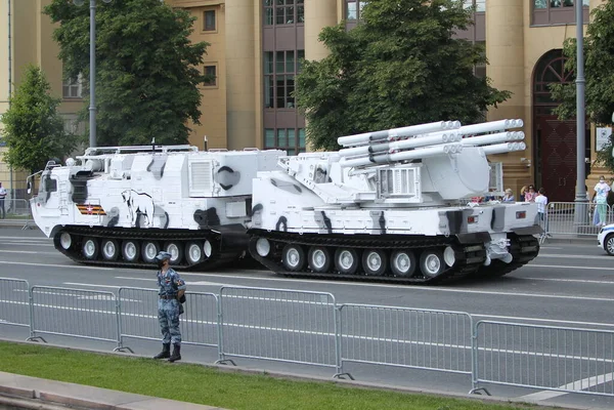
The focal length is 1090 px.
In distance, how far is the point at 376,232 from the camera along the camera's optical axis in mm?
22156

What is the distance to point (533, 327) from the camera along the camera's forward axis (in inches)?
428

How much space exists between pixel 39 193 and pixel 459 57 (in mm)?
15339

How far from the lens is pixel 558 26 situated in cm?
4244

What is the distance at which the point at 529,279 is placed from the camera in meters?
22.0

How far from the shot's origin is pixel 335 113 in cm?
3903

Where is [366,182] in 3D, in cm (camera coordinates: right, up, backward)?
(125, 46, -2266)

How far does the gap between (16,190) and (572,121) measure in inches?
1071

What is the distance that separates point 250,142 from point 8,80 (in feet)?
40.8

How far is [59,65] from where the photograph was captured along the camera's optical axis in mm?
56312

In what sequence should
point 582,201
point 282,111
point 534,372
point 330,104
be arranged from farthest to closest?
point 282,111
point 330,104
point 582,201
point 534,372

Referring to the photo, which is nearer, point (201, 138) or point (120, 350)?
point (120, 350)

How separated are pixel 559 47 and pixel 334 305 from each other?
3213 cm

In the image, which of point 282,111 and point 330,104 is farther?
point 282,111

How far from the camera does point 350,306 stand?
1240 centimetres

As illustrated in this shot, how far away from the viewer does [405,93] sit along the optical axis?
36.2 metres

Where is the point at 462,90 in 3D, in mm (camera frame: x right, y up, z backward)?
(5366, 3949, -37656)

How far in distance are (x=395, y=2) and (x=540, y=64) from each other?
30.6 ft

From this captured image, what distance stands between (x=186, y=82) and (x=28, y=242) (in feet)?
46.7

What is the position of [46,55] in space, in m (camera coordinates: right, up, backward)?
(-13.29, 7.60, -55.50)

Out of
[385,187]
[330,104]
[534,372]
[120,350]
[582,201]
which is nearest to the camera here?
[534,372]

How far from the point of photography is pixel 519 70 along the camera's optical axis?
4266 centimetres

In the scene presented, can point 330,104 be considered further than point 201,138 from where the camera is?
No
